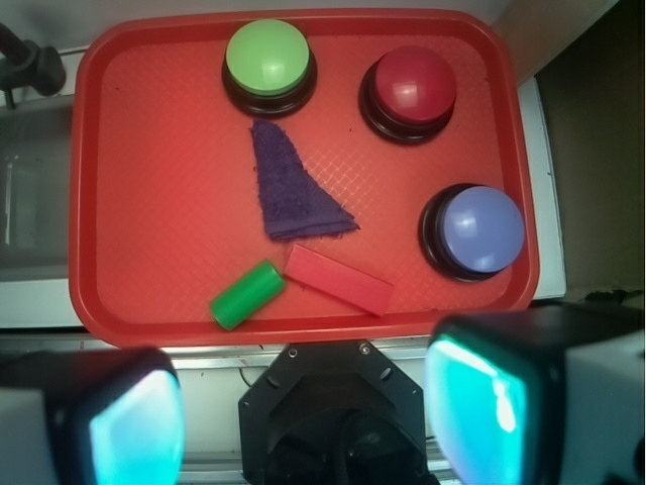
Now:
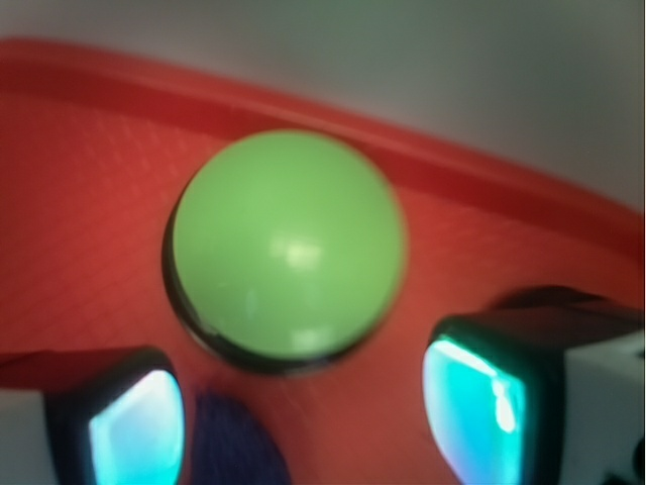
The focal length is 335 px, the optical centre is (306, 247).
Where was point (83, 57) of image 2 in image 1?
[166, 19]
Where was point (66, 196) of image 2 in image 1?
[177, 78]
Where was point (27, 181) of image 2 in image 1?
[159, 77]
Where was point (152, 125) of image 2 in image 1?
[202, 41]
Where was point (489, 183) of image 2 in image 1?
[353, 20]
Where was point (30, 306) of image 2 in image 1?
[177, 121]
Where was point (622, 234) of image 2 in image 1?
[434, 24]
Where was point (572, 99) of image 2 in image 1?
out of view
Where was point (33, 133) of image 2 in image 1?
[153, 58]
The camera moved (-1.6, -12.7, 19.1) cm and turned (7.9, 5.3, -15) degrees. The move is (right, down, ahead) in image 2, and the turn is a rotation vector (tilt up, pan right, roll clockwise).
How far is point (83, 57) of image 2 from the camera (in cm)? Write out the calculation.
Match in image 1: (166, 19)
Lens distortion: too large to triangulate
Depth by eye ~ 12.6 cm
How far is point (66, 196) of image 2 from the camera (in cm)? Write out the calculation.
Match in image 1: (177, 78)
Lens distortion: too large to triangulate
Depth by eye ~ 12.6 cm
